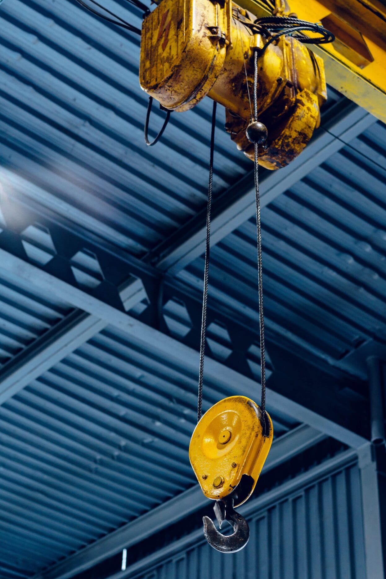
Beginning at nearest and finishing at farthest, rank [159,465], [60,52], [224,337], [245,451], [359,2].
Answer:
[245,451]
[359,2]
[60,52]
[224,337]
[159,465]

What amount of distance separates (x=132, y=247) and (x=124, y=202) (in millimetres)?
542

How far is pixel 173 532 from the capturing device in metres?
12.1

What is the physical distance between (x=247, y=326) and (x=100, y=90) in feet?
9.69

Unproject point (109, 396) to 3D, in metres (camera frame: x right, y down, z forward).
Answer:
(-0.91, 1.16, 10.72)

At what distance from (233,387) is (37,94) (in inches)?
146

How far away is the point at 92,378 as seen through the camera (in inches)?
414

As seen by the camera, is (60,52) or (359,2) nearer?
(359,2)

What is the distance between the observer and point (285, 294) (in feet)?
30.8

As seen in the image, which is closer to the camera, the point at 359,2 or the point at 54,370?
the point at 359,2

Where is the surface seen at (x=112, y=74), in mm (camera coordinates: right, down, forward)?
(-619, -1664, 7719)

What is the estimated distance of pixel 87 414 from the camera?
10954mm

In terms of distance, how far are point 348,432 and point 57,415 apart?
335 centimetres

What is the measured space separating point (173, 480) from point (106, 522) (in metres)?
1.33

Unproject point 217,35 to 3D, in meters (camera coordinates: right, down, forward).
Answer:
(0.11, -1.09, 4.30)

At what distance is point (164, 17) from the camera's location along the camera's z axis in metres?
4.49

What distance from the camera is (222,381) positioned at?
9.41 metres

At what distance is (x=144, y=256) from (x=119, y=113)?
161 centimetres

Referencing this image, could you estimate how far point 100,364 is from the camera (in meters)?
10.3

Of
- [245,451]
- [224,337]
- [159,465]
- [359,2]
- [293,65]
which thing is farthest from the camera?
[159,465]

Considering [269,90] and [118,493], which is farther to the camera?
[118,493]

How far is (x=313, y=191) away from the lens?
8.41 m

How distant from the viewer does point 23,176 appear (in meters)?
8.50
